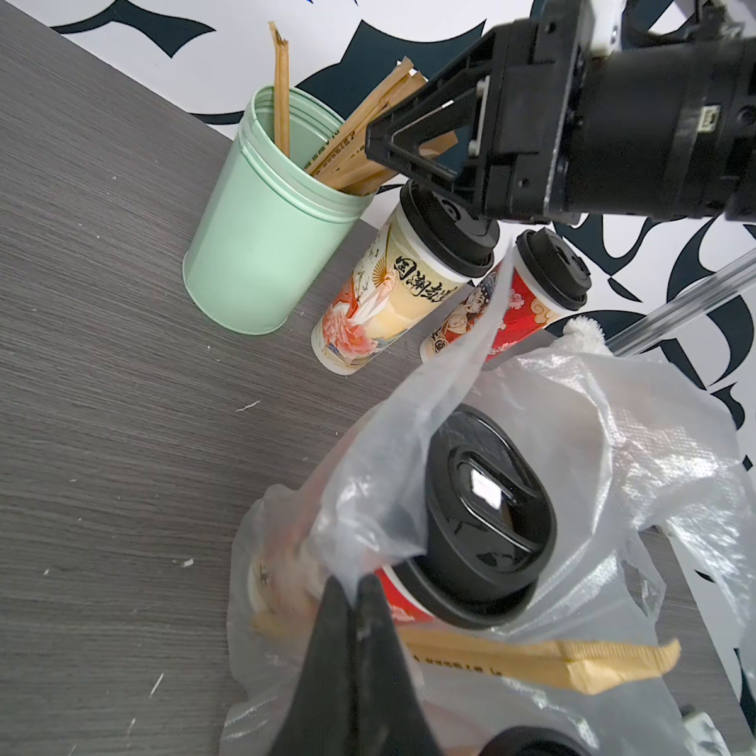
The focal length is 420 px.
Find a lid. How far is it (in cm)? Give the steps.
Location: (550, 258)
Edges: (524, 232), (585, 299)
Apparent size = sqrt((585 - 524)^2 + (299 - 232)^2) = 91 px
Physical size: about 8.1 cm
Depth = focal length * physical size / apparent size = 420 * 8.1 / 91 = 37.4 cm
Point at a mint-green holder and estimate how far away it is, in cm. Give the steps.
Location: (277, 222)
Edges: (214, 189), (341, 241)
Apparent size = sqrt((341 - 214)^2 + (241 - 189)^2) = 137 px
Physical size: about 9.5 cm
Depth = focal length * physical size / apparent size = 420 * 9.5 / 137 = 29.1 cm
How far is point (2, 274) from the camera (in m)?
0.28
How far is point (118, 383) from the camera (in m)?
0.29
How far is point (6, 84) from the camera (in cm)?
35.9
